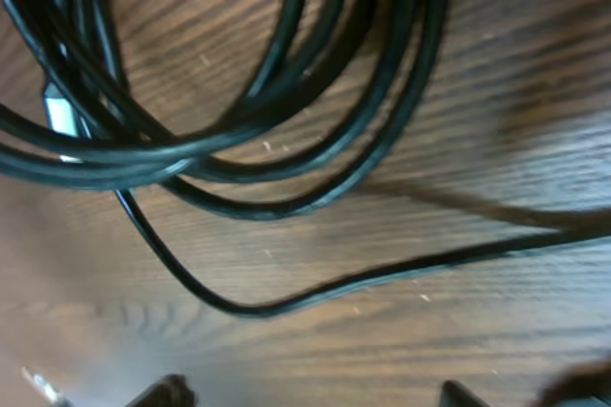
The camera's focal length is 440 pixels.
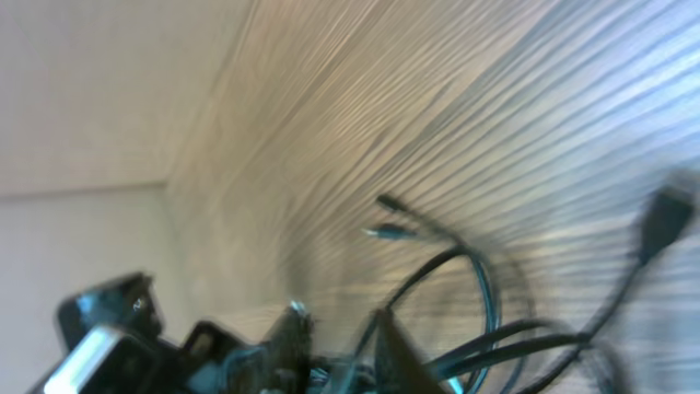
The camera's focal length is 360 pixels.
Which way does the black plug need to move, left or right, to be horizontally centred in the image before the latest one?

left

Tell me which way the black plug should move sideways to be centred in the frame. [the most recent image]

left

